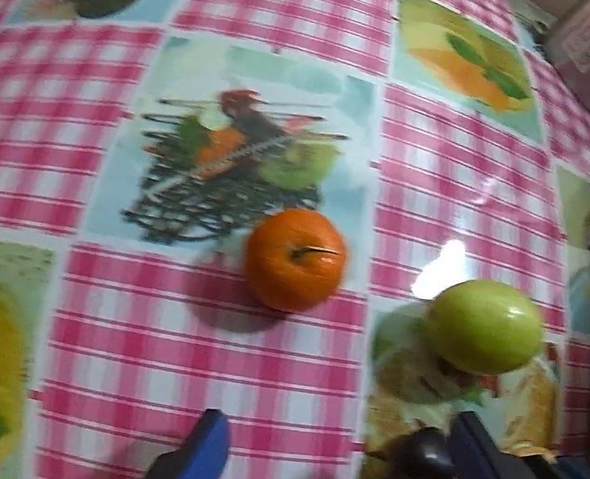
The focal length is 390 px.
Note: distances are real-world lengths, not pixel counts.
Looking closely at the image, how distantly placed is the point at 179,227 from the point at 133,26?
0.426 feet

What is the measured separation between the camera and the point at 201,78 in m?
0.180

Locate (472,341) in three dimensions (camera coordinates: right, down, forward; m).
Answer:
(0.064, 0.036, 0.129)

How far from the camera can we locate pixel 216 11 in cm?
19.9

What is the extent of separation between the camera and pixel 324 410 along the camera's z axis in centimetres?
13.8

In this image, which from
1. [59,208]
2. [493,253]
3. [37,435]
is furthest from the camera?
[493,253]

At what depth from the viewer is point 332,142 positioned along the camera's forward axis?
182mm

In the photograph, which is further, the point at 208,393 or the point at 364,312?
the point at 364,312

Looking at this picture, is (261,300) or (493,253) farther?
(493,253)

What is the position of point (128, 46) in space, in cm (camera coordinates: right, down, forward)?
(-9.0, -10.7, 18.0)

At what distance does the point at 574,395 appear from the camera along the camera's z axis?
0.540 feet

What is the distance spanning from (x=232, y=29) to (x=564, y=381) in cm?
26.6

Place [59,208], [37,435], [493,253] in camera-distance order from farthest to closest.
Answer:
[493,253] > [59,208] > [37,435]

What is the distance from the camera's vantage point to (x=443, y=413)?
0.147 m

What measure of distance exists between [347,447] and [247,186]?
0.373 ft

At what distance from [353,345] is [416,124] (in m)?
0.123

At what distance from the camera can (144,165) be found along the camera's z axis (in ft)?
0.522

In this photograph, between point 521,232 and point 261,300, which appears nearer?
point 261,300

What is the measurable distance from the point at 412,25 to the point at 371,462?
0.852 ft

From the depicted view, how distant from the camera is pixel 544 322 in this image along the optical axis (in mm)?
175

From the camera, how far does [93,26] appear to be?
180 millimetres

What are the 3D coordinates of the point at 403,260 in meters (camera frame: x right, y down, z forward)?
(0.047, 0.009, 0.168)

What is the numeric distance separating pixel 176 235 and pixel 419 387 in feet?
0.384
